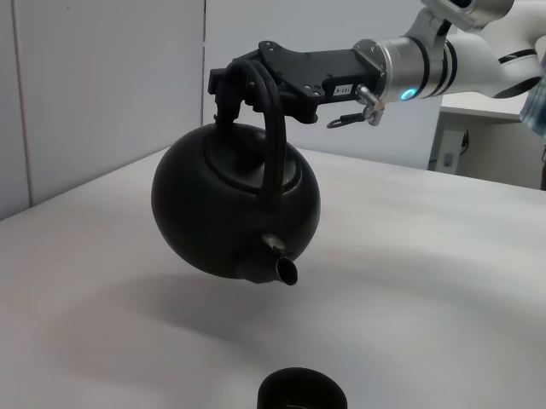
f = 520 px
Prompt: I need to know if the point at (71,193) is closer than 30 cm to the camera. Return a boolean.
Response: false

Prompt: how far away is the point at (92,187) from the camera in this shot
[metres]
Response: 0.663 m

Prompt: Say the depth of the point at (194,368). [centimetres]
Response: 36.1 cm

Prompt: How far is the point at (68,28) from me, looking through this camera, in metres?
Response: 0.591 m

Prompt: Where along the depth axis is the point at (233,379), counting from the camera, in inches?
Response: 13.9 in

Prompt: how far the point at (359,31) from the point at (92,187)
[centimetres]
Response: 46.1 cm

